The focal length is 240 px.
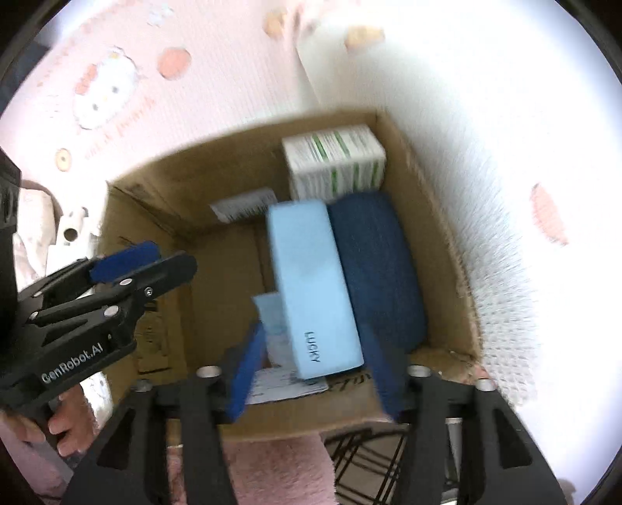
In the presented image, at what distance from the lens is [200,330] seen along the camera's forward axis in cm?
28.6

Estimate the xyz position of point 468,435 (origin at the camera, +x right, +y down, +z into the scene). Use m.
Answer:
(0.052, 0.058, 0.049)

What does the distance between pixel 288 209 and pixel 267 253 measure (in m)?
0.10

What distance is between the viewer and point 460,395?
0.205 feet

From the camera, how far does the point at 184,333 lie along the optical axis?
0.27 metres

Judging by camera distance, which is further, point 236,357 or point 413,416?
point 236,357

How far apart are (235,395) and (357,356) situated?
0.14m

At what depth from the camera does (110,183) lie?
0.607 ft

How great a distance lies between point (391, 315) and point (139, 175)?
0.29m

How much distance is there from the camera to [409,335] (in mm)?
194

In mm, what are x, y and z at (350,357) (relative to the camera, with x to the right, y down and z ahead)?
(33, 82, 186)

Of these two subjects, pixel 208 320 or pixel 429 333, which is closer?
pixel 429 333

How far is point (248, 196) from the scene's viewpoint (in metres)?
0.28

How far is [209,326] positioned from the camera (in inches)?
11.40

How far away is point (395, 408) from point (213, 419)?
0.06 meters

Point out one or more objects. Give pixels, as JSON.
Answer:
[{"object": "brown cardboard box", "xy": [439, 249]}, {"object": "black wire rack", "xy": [366, 458]}, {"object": "dark blue case", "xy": [378, 264]}]

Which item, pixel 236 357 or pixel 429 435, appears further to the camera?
pixel 236 357

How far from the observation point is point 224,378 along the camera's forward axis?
0.240 ft
